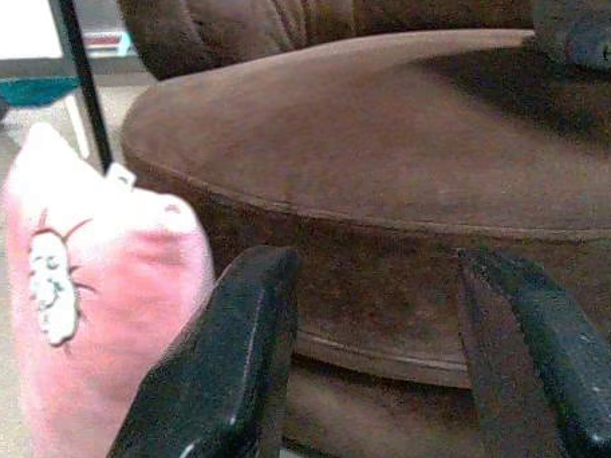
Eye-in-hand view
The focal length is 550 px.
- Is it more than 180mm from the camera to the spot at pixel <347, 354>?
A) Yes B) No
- A)
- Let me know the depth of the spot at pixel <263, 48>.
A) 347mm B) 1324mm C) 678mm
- C)
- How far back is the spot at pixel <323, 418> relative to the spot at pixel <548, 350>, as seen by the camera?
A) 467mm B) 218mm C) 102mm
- A)
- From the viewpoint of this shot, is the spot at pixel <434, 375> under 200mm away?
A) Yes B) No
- B)
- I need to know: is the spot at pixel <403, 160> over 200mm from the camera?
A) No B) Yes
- B)
